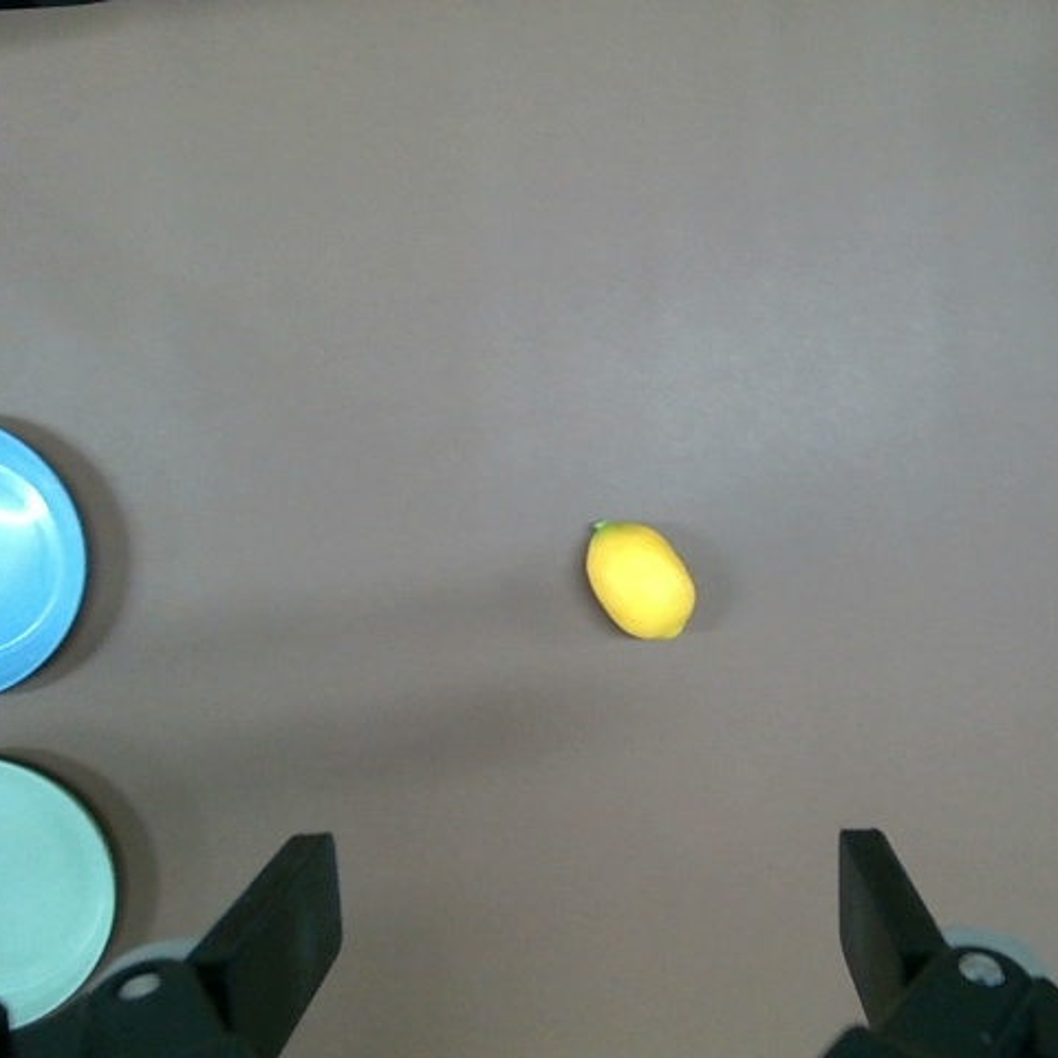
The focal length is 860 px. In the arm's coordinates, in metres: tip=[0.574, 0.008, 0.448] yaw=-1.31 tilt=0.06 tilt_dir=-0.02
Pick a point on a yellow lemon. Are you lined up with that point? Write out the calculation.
Yellow lemon: at (638, 578)
Going straight down, the gripper lands at: (614, 589)
Gap right in the image: about 0.014 m
Gap up in the image: about 0.008 m
Image right, in the arm's axes = (cos(yaw), sin(yaw)) = (cos(-1.31), sin(-1.31)) = (0.258, -0.966)
Image up, in the arm's axes = (-sin(yaw), cos(yaw)) = (0.966, 0.258)
Move = gap right * image right + gap up * image up = 0.014 * (0.258, -0.966) + 0.008 * (0.966, 0.258) = (0.011, -0.011) m
Goal = tip + move = (0.574, 0.008) + (0.011, -0.011) = (0.585, -0.003) m
Distance to move = sqrt(0.011^2 + (-0.011)^2) = 0.016 m
Lined up (within 0.02 m)? 0.016 < 0.02, so yes
